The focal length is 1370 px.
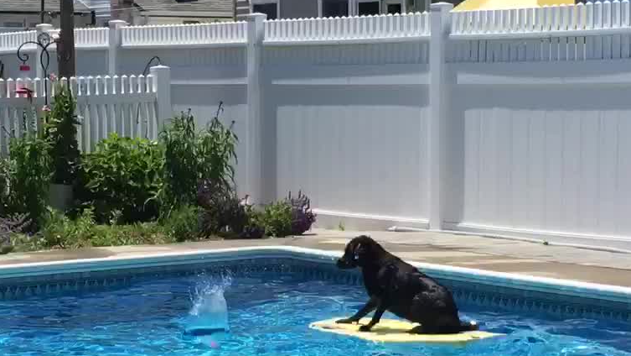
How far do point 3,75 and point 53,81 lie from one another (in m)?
7.50

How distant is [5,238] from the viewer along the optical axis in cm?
1322

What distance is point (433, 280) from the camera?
9.76 metres

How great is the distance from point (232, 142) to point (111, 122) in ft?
4.66

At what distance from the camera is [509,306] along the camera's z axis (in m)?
11.4

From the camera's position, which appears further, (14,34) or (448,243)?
(14,34)

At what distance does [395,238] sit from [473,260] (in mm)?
1934

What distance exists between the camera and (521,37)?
1366 cm

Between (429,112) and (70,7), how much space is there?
20.8 ft

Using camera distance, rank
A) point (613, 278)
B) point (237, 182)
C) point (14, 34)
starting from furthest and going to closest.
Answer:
point (14, 34) → point (237, 182) → point (613, 278)

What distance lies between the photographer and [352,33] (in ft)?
49.9

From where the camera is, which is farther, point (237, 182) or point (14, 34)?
point (14, 34)

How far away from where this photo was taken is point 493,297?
11522 mm

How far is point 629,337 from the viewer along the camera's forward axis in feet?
33.4

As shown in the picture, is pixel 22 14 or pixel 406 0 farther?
pixel 22 14

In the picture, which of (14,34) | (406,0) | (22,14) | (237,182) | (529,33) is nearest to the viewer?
(529,33)

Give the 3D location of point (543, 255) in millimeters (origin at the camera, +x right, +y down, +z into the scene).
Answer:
(2135, 726, 12810)

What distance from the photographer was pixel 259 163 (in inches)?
641

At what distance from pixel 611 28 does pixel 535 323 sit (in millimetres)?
3357

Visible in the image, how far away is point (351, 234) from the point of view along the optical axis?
15.1 m

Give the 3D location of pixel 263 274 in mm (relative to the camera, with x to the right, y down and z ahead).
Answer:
(-511, 945, 13466)

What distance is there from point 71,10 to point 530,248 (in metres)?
8.42

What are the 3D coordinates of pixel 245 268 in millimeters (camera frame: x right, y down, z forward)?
(-693, 887, 13468)
